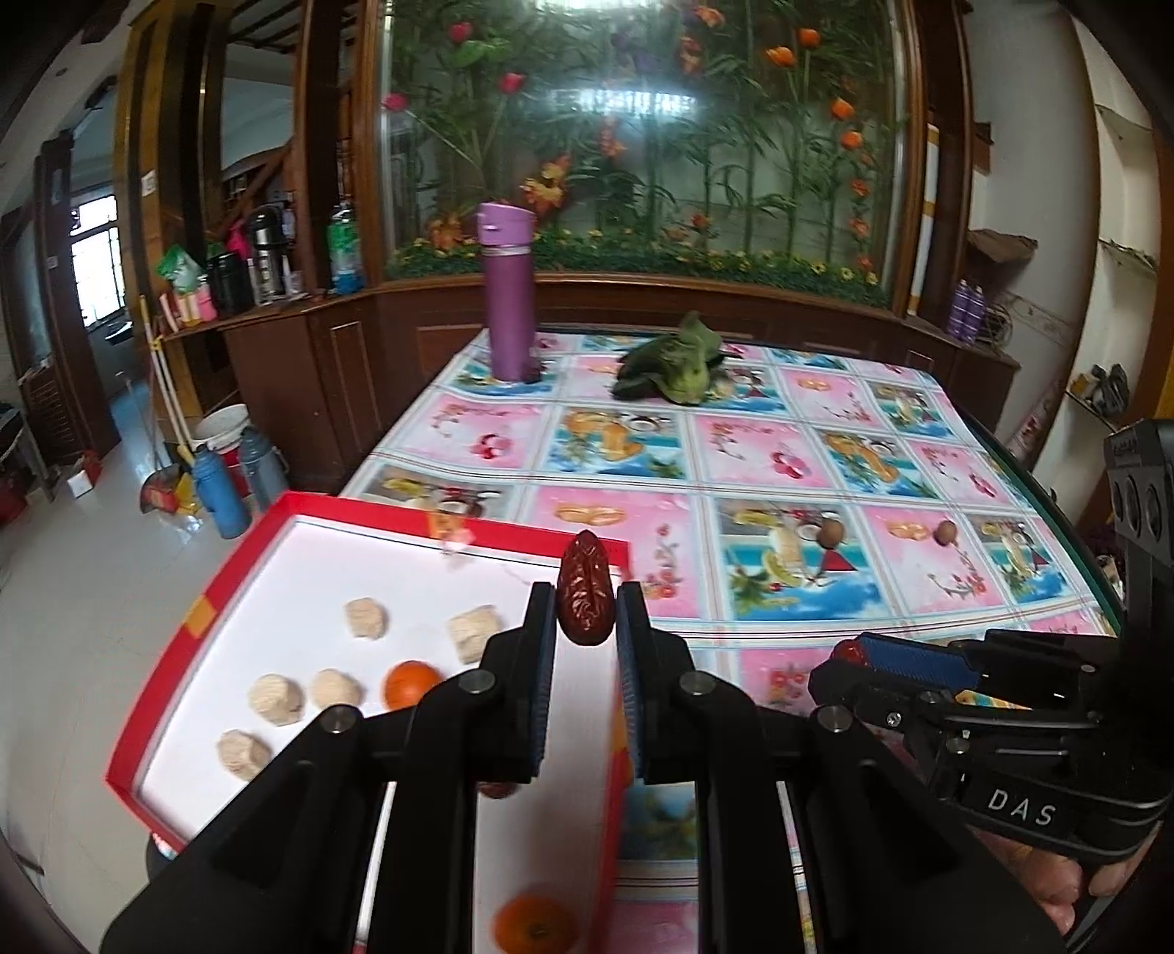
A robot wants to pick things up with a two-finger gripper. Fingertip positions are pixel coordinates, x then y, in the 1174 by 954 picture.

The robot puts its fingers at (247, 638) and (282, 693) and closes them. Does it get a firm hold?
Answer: No

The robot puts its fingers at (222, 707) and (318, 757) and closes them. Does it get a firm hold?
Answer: No

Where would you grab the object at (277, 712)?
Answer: [[260, 674], [302, 737]]

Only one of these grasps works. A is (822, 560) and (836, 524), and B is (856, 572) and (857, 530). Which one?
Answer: A

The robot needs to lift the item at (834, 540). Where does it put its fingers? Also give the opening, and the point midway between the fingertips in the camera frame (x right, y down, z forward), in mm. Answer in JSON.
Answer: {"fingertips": [[794, 522], [864, 555]], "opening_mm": 63, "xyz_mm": [189, 42, 306]}

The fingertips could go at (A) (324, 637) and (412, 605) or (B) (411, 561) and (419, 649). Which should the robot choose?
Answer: A

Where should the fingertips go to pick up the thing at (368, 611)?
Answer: [[335, 637], [400, 610]]

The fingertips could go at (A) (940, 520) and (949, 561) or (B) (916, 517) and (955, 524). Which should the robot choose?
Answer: A

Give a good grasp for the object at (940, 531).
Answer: [[922, 534], [963, 542]]

